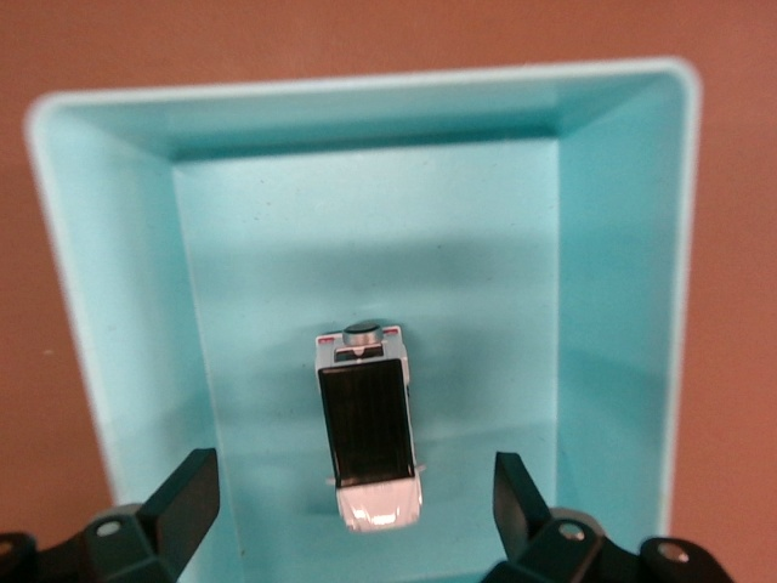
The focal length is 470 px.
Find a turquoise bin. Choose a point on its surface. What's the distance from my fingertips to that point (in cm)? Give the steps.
Where the fingertips would meet: at (360, 464), depth ~ 16.4 cm
Turquoise bin: at (498, 213), depth ~ 27.6 cm
Ahead = object depth - fingertip depth = 27.6 - 16.4 = 11.2 cm
Right of the fingertips ~ 7.4 cm
Down from the fingertips ~ -10.7 cm
Distance = sqrt(ahead**2 + right**2 + down**2) = sqrt(11.2**2 + 7.4**2 + (-10.7)**2) = 17.2 cm
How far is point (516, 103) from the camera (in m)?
0.212
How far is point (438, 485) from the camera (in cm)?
31.2
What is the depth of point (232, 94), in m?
0.160
